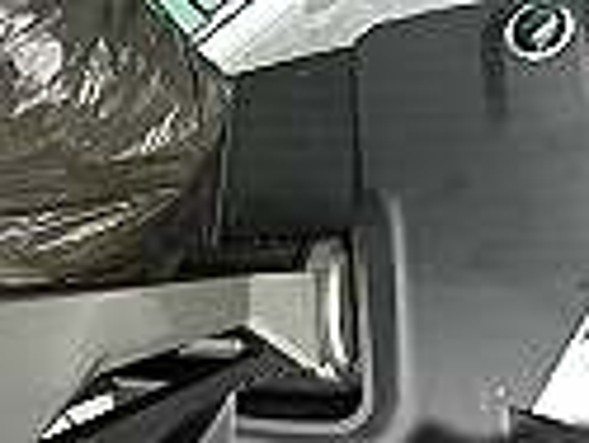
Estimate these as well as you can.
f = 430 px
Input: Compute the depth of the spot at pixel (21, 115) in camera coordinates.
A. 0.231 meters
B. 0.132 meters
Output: A
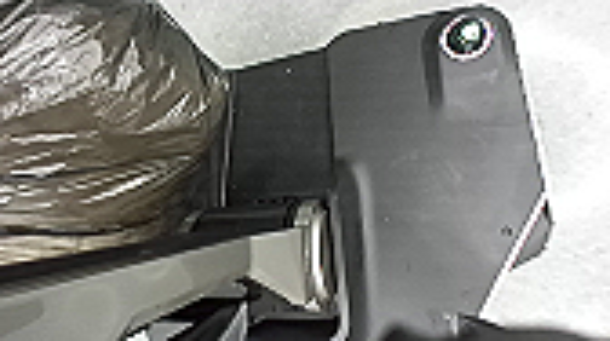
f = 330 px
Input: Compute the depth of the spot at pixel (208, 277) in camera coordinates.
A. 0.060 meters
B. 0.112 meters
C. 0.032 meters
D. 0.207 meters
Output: D
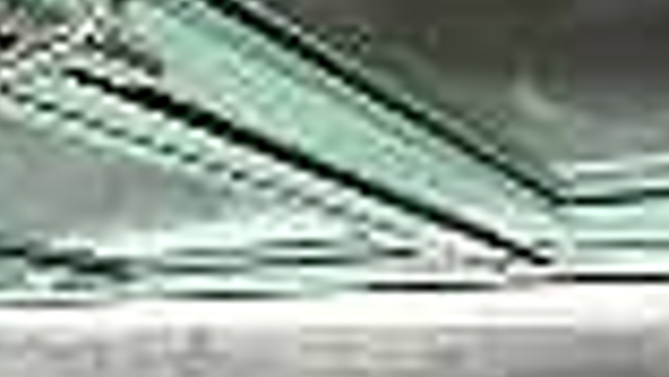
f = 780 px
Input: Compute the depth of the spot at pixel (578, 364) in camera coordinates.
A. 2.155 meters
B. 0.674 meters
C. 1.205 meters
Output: C
